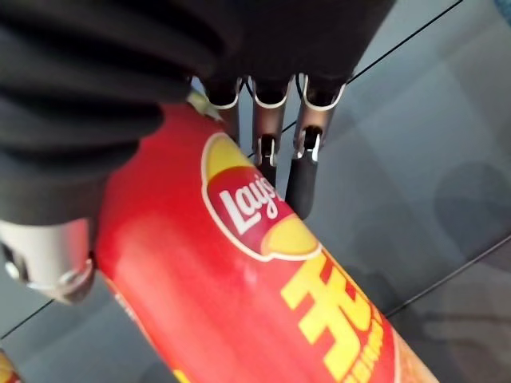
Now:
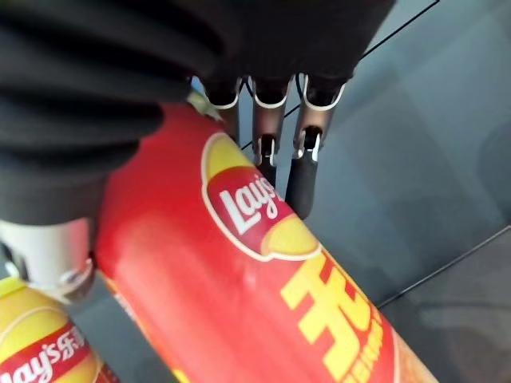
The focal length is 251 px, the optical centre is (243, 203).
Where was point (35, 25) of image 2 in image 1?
on the gripper
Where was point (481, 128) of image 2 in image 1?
[436, 169]
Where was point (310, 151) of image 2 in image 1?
on the gripper
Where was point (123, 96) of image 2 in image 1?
on the gripper
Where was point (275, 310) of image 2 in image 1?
moved
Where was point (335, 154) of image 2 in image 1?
hidden
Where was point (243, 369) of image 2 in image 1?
moved
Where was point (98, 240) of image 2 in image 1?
on the gripper
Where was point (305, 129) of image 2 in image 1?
on the gripper
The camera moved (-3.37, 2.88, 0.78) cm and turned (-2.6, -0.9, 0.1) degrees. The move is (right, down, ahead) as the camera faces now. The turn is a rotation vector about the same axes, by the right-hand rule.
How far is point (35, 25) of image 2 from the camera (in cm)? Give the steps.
Match in image 1: it moves with the camera, so can't triangulate
Depth ~ 3.6 cm
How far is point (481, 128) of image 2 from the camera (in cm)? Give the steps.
Match in image 1: (436, 169)
Lens distortion: small
Without the rotation = (436, 169) rotated by (2.6, 0.9, -0.1) degrees = (444, 156)
Disparity in x = 444 - 481 = -37 px
Pixels from centre = 444 - 243 = 201 px
Depth = (focal length * move right - pixels from centre * move ahead) / disparity = (251 * (-3.37) - 201 * 0.78) / (-37) = (-845.87 - 156.78) / (-37) = -1002.65 / (-37) = 27.1 cm
